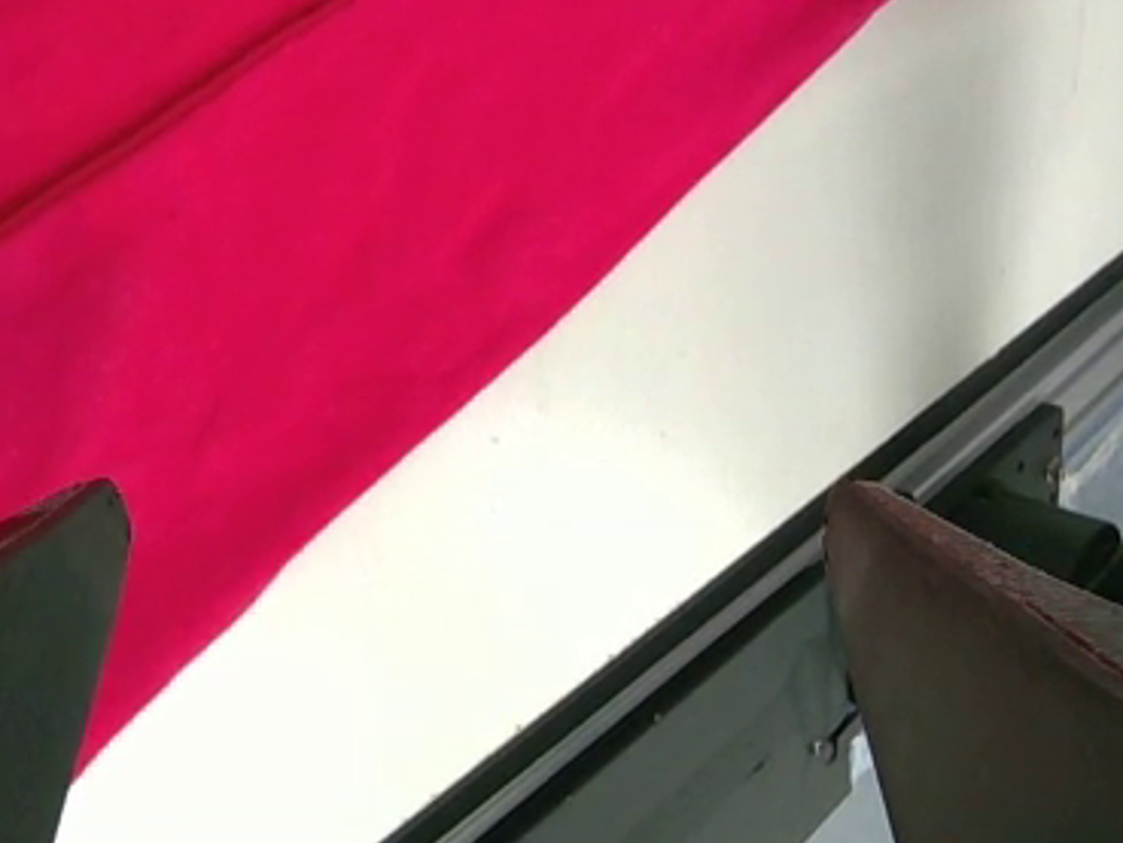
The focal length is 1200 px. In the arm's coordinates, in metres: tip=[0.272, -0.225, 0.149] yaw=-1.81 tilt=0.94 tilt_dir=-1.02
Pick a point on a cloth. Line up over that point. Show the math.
Cloth: at (86, 44)
Where the gripper would land: (26, 323)
Offset right in the picture ≈ 0.019 m
Offset up in the picture ≈ 0.055 m
Picture right, in the arm's axes = (cos(yaw), sin(yaw)) = (cos(-1.81), sin(-1.81)) = (-0.237, -0.972)
Picture up, in the arm's axes = (-sin(yaw), cos(yaw)) = (0.972, -0.237)
Move = offset right × picture right + offset up × picture up = 0.019 × (-0.237, -0.972) + 0.055 × (0.972, -0.237) = (0.049, -0.032) m
Goal = tip + move = (0.272, -0.225) + (0.049, -0.032) = (0.321, -0.257) m
Distance to move = √(0.049² + (-0.032)²) = 0.059 m
Lined up already (within 0.02 m)? 0.059 ≥ 0.02, so no
